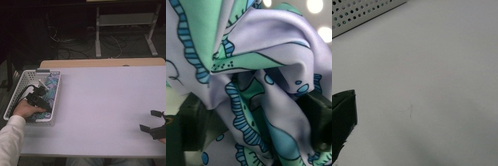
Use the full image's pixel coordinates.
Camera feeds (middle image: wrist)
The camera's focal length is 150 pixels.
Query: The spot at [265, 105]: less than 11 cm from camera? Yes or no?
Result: yes
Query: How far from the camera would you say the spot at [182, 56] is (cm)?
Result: ~5.9 cm
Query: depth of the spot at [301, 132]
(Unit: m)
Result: ~0.075 m
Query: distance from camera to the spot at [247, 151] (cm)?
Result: ~9.3 cm
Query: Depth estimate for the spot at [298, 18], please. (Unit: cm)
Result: ~6.2 cm
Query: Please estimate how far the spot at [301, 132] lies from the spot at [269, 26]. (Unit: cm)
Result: ~5.2 cm
